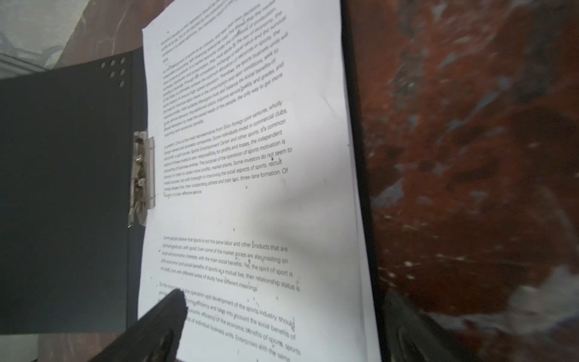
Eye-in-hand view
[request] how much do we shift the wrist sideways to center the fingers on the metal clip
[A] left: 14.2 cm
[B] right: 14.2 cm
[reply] A
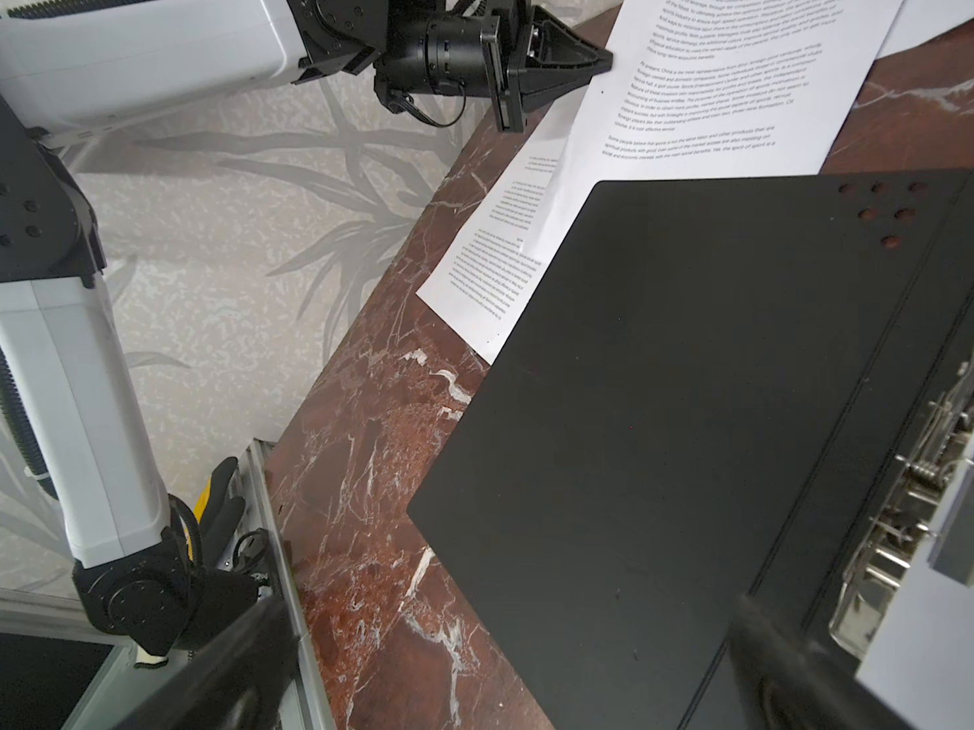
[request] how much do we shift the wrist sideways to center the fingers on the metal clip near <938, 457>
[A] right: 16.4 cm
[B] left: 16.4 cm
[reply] A
